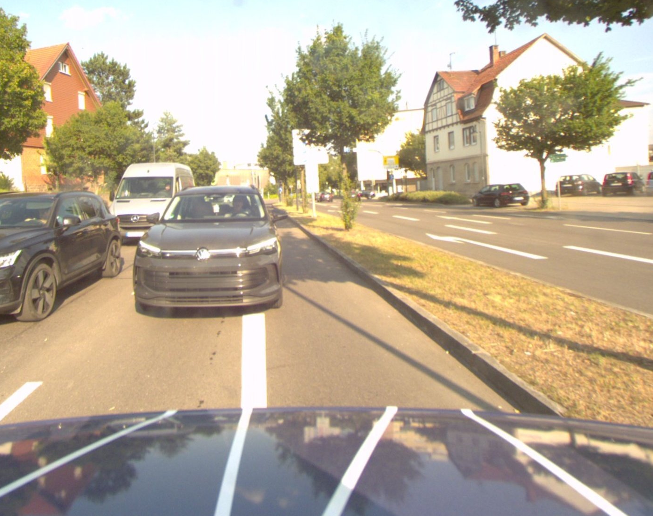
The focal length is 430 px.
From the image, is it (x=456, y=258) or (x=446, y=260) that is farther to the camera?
(x=456, y=258)

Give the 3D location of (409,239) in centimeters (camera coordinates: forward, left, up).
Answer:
(1352, -234, 62)

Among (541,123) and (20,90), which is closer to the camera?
(20,90)

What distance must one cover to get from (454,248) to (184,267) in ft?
28.3

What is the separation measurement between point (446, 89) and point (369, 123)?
3179 centimetres

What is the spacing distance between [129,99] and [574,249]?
41073 mm

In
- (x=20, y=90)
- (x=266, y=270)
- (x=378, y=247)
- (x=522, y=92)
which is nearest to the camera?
(x=266, y=270)

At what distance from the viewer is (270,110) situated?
73.7 ft

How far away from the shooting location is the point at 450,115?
129 feet

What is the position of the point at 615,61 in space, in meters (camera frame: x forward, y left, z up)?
(22.04, -13.46, 9.50)

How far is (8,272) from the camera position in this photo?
434 cm

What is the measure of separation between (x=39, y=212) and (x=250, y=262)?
3.45 metres

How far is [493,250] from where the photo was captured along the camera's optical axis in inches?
446

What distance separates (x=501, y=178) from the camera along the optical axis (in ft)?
115

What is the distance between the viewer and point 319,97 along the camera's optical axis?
11.7 metres

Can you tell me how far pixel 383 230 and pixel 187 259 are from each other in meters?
12.2

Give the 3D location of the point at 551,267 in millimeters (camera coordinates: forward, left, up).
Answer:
(9133, -4132, -91)

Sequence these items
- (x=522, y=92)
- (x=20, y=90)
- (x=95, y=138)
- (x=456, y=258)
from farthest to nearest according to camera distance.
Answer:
(x=522, y=92) → (x=95, y=138) → (x=20, y=90) → (x=456, y=258)

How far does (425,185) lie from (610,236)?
35.3 metres

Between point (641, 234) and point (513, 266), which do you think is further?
point (641, 234)

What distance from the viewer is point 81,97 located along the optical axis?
33567 millimetres

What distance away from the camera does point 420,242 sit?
13.0 m

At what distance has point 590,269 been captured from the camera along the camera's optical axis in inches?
356
